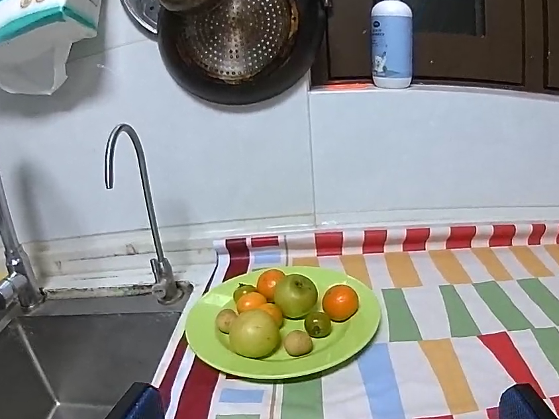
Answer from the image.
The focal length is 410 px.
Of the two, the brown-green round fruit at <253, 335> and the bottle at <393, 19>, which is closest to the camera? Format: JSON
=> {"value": "brown-green round fruit"}
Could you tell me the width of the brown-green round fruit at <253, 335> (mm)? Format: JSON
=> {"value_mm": 50}
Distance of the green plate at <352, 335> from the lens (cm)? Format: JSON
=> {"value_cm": 42.5}
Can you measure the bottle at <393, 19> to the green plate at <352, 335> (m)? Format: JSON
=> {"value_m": 0.435}
